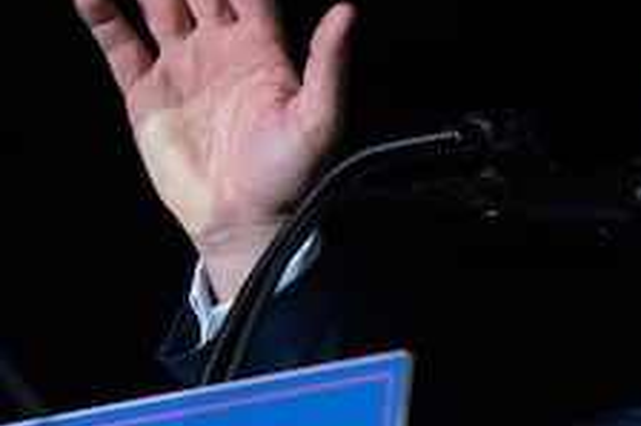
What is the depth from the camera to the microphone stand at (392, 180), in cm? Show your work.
Edge pixels: (202, 376), (528, 132)
Real size across the view ~ 19.3 cm
Size in the image = sqrt((528 - 202)**2 + (376 - 132)**2) = 407 px
Focal length ~ 8670 px
Distance = focal length * real size / size in the image = 8670 * 19.3 / 407 = 411.1 cm
